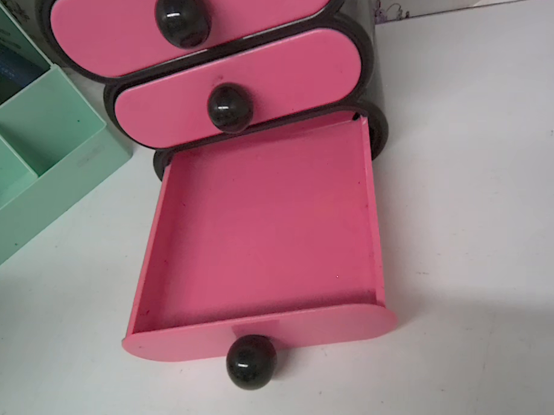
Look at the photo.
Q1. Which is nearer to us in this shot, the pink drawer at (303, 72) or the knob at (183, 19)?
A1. The knob is closest.

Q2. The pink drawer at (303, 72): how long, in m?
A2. It's about 0.19 m long.

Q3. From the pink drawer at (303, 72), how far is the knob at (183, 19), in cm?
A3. Roughly 8 cm.

